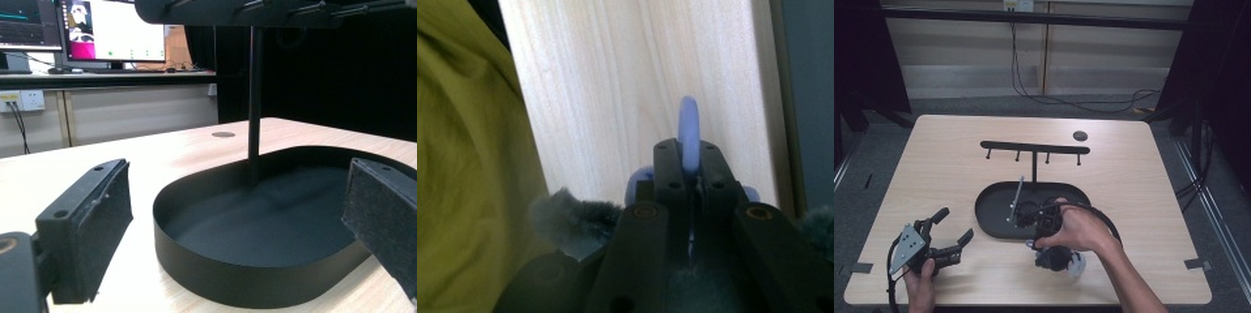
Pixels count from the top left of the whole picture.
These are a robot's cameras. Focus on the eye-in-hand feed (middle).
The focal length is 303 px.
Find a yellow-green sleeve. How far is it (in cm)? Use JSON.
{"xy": [438, 152], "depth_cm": 22.9}
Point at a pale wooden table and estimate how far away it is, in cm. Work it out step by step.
Location: (641, 70)
Opposite edges: (526, 97), (780, 97)
Apparent span = 780 − 526 = 254 px
Real span ≈ 14.7 cm
Distance = focal length × real span ÷ apparent span = 303 × 14.7 ÷ 254 = 17.5 cm
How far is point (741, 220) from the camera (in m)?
0.073
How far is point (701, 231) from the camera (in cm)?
8.4
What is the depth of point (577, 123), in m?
0.182
